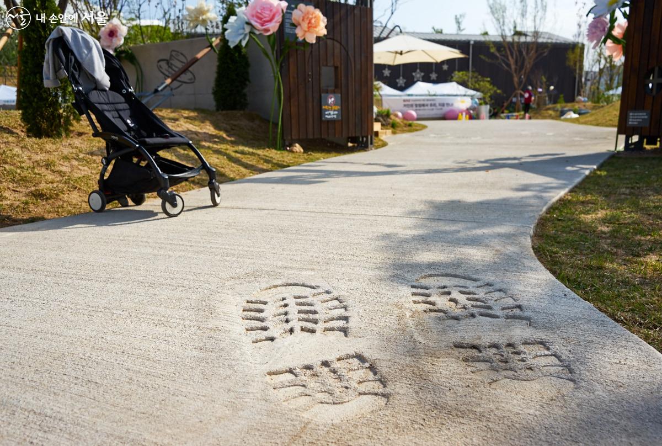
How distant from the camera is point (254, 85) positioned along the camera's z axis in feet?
34.1

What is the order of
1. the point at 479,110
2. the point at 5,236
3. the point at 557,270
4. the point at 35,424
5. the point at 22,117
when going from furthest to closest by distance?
the point at 479,110, the point at 22,117, the point at 5,236, the point at 557,270, the point at 35,424

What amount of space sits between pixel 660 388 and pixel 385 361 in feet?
2.89

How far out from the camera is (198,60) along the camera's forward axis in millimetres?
10828

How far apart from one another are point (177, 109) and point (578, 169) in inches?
259

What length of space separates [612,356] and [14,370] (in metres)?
2.10

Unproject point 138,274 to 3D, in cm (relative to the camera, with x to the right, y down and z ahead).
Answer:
(-102, 27, 303)

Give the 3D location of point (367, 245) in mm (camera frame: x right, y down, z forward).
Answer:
(225, 143, 3562)

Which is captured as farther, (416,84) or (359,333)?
(416,84)

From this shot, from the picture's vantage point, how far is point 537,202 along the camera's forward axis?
479 cm

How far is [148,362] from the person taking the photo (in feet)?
6.69

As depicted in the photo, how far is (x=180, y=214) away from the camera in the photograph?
15.2ft

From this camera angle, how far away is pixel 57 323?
7.85 ft

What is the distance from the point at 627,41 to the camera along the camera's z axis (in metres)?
8.27

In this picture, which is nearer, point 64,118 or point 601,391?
point 601,391

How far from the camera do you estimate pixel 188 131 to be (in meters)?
8.38

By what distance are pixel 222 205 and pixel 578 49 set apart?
28443mm

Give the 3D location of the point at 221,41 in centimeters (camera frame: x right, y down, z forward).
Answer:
(-192, -318, 1003)

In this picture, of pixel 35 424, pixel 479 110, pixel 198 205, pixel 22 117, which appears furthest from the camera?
pixel 479 110

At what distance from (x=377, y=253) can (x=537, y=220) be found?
154 centimetres

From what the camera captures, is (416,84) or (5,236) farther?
(416,84)

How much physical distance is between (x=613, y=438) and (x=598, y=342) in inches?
25.1

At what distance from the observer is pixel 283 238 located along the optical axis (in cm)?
380
